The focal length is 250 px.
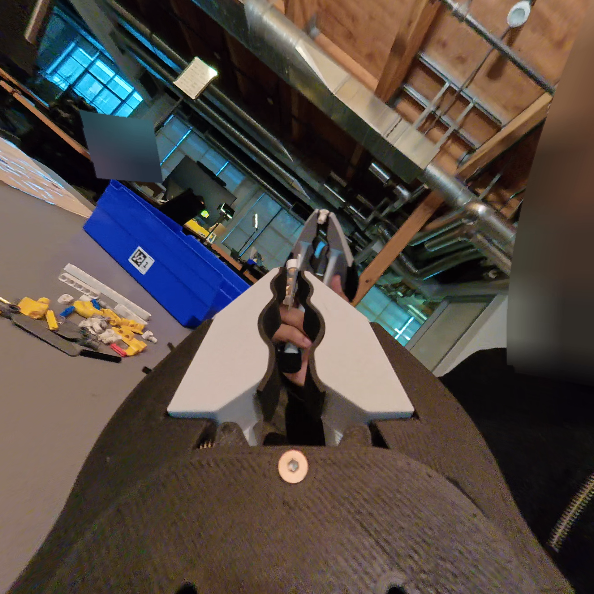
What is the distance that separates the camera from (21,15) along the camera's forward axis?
0.297 metres

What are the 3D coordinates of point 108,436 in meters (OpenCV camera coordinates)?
(-0.044, 0.033, 0.059)

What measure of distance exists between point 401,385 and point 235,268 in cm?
177.2

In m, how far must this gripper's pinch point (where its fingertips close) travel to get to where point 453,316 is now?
3.948

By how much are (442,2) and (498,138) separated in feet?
4.049

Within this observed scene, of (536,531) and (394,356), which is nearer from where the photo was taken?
(394,356)

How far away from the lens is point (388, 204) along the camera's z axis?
402.6 cm

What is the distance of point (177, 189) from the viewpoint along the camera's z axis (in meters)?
3.422

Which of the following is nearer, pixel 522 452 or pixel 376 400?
pixel 376 400

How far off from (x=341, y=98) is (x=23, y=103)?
2.468 meters

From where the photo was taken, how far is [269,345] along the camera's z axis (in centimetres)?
8.4

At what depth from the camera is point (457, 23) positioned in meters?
2.065

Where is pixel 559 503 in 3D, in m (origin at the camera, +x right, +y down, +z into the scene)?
(0.176, 0.138, 0.167)

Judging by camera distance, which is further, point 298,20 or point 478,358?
point 298,20

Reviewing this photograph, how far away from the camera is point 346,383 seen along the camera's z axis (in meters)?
0.072

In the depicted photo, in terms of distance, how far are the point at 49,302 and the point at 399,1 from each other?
3470mm

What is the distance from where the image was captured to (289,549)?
40mm

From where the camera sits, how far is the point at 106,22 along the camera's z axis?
4780 millimetres

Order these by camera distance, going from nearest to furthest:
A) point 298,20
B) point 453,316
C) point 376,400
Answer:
point 376,400
point 298,20
point 453,316

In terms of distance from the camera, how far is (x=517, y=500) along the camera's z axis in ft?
0.598

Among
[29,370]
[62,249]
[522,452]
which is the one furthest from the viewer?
[62,249]

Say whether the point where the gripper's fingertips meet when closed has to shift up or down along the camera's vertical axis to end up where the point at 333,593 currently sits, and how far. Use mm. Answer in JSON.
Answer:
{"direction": "down", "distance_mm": 58}

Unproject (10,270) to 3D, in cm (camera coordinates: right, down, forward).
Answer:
(-25.5, -2.4, 22.2)

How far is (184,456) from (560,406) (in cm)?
30.3

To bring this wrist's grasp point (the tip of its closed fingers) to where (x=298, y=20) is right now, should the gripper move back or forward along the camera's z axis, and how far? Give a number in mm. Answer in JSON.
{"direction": "forward", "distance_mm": 2511}

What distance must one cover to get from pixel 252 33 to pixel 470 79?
6.895ft

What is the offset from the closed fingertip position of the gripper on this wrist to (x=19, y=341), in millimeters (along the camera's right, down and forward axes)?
(-189, 45, 17)
